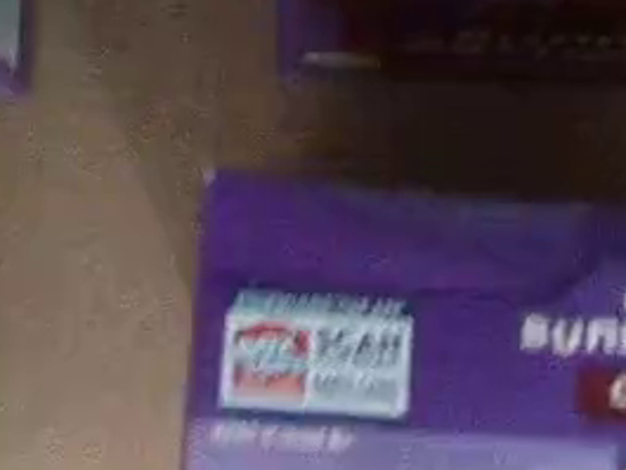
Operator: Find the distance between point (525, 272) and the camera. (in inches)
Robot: 7
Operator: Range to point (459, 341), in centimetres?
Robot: 19
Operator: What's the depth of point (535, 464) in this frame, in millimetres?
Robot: 187
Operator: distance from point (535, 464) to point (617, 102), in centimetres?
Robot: 23
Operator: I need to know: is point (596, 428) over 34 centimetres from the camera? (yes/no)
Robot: no
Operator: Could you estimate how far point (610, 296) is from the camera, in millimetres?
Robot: 187
